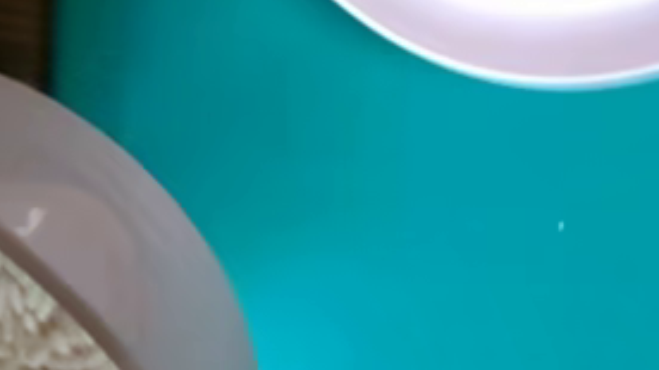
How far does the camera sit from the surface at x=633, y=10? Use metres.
Its depth is about 0.202 m.
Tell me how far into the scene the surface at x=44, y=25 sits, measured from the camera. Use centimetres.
Estimated at 18.5 cm.
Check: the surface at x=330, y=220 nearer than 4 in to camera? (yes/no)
no
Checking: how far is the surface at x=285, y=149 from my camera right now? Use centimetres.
20.5 cm, roughly.
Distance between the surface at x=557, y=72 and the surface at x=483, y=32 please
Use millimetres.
That's roughly 20 mm.
